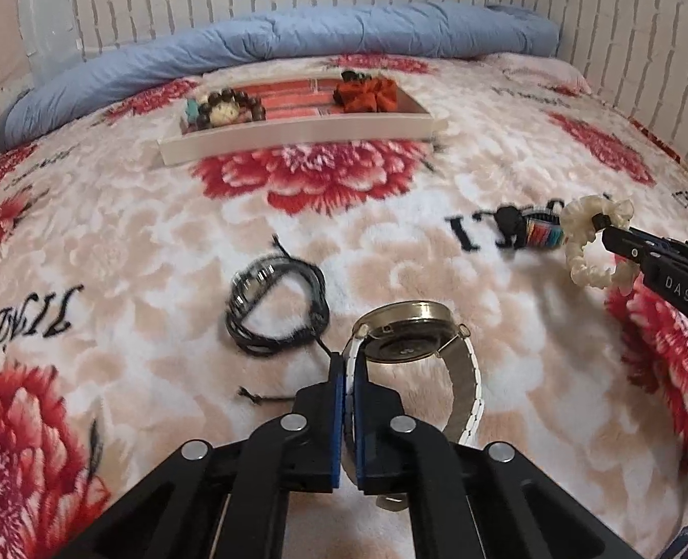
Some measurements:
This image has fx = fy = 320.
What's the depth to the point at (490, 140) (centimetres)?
36.4 centimetres.

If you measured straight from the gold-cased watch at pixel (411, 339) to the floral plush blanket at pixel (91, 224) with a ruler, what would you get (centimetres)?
32.9 centimetres.

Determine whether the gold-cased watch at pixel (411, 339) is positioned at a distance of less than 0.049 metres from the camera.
No.

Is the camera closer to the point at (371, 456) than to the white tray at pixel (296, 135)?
Yes.

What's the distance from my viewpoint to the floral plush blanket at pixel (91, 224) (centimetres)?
25.1 centimetres.

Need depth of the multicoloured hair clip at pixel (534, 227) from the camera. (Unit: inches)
8.7 inches.

